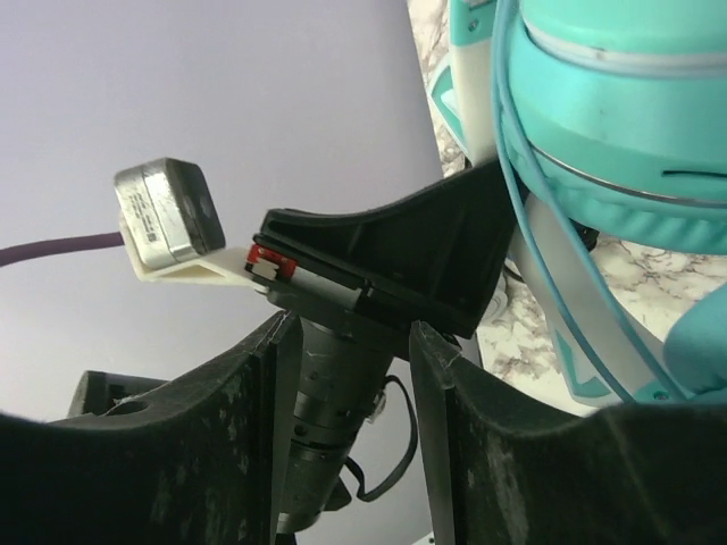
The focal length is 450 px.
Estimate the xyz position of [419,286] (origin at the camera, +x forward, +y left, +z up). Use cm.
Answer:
(18.8, -2.2, -0.5)

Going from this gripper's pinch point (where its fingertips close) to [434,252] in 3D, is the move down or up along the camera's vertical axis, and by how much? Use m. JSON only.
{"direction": "up", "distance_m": 0.029}

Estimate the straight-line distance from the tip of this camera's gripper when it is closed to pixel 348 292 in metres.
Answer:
0.037

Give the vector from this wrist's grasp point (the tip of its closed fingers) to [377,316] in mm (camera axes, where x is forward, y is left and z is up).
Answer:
(36, -10, 3)

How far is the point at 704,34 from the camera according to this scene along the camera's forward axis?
66 mm

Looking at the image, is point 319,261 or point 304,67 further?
point 304,67

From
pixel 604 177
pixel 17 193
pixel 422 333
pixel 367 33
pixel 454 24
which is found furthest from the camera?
pixel 367 33

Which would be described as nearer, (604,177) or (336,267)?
(604,177)

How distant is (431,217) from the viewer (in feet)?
0.616

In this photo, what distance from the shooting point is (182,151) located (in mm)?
614

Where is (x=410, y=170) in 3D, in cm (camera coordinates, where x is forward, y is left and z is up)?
(69.3, -6.8, 16.3)

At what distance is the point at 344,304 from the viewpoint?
18.4cm

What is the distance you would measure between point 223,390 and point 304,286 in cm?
9.7

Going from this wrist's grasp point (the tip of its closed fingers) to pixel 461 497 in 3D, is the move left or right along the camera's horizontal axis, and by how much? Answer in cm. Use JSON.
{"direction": "right", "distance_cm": 2.2}

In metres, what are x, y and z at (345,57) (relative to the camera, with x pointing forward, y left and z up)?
(0.665, 0.032, 0.328)

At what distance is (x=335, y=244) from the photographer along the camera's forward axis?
7.25 inches

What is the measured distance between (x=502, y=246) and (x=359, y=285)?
0.064m

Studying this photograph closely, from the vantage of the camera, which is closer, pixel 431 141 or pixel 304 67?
pixel 304 67

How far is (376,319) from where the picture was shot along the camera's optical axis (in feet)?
0.606

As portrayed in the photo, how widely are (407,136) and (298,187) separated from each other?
189 millimetres

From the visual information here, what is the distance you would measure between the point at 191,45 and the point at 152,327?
0.393 m

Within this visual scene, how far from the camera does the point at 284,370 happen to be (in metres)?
0.130

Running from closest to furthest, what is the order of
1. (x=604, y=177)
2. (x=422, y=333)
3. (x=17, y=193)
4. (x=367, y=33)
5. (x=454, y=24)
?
(x=604, y=177) → (x=422, y=333) → (x=454, y=24) → (x=17, y=193) → (x=367, y=33)

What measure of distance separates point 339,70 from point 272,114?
0.122m

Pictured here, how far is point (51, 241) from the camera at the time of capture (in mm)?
559

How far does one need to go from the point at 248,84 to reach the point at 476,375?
643 mm

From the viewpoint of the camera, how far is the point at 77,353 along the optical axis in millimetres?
577
